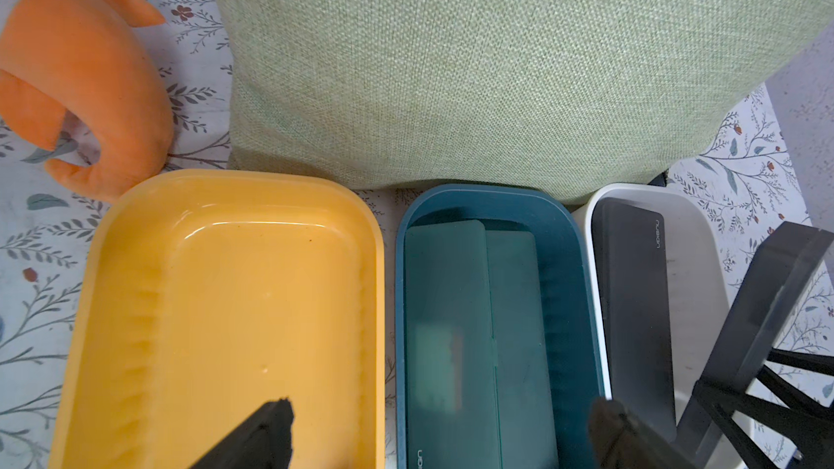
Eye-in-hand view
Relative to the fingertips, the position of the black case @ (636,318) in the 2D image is higher.
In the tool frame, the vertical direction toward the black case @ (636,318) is down.
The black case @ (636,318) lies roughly 27 cm from the fingertips.
